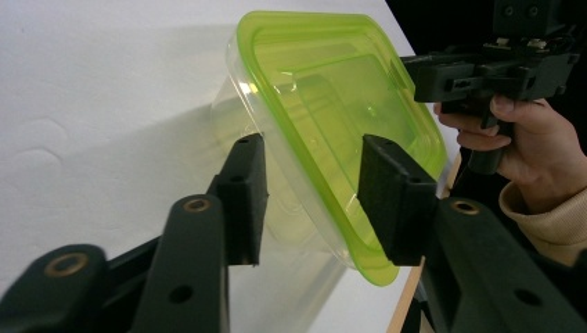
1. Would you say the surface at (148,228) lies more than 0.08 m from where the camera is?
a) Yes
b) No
a
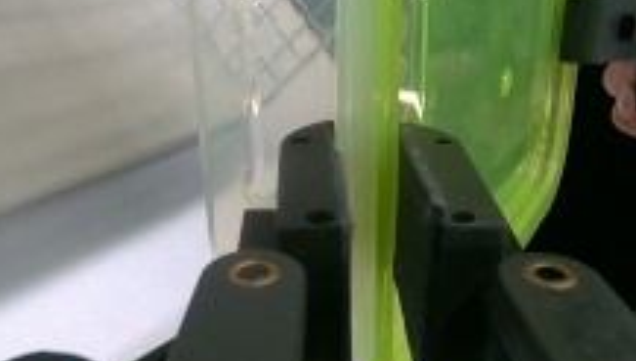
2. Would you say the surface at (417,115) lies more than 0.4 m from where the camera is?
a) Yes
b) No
b
